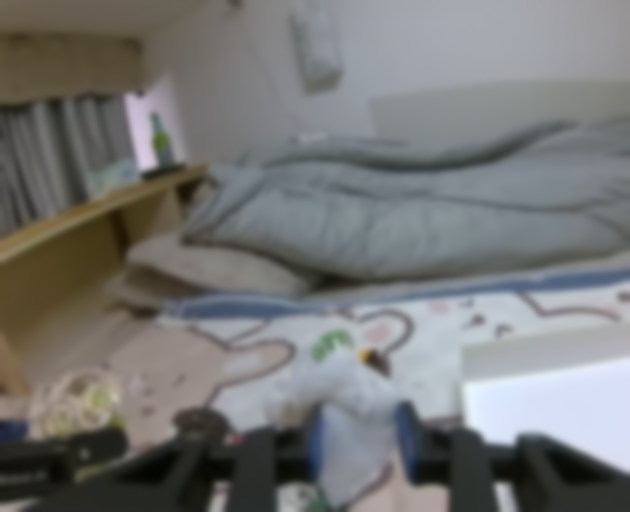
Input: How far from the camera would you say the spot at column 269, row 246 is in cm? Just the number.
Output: 82.8
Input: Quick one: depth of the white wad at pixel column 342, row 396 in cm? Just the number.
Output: 12.2
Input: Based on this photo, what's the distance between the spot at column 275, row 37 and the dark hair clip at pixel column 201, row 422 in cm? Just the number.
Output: 128.0
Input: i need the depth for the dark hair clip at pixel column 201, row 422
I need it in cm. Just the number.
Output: 41.7
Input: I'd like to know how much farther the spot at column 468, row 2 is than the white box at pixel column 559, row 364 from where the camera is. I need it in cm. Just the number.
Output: 66.4
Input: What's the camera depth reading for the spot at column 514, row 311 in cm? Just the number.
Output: 51.8
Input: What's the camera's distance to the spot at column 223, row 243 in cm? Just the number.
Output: 84.3
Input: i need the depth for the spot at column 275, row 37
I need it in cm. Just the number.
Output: 125.2
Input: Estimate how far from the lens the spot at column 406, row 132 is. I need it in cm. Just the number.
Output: 123.7
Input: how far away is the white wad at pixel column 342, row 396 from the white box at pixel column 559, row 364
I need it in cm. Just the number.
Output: 38.0
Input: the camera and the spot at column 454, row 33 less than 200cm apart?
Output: yes
